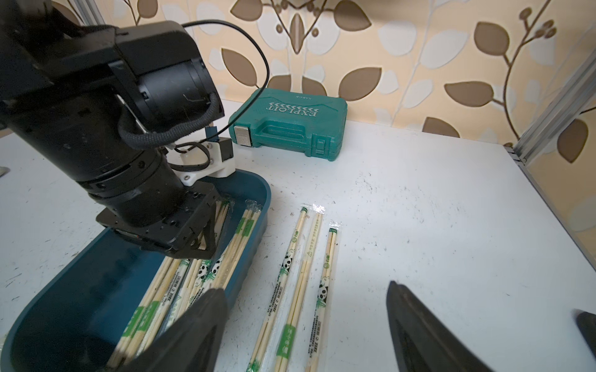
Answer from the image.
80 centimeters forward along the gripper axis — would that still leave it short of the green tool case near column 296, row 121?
no
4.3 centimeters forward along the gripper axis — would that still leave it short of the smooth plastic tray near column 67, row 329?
yes
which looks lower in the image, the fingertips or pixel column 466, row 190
the fingertips
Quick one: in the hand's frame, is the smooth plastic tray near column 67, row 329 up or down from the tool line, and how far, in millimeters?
down: 128
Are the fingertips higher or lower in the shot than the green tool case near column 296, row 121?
lower
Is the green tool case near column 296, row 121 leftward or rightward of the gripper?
left
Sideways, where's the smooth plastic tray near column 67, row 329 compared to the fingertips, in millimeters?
left: 237
